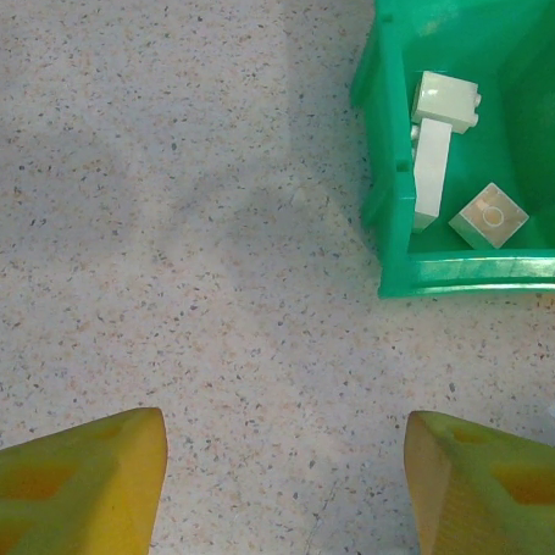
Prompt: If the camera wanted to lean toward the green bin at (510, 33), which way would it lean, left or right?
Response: Right.

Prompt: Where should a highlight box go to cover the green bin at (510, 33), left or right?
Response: Right.

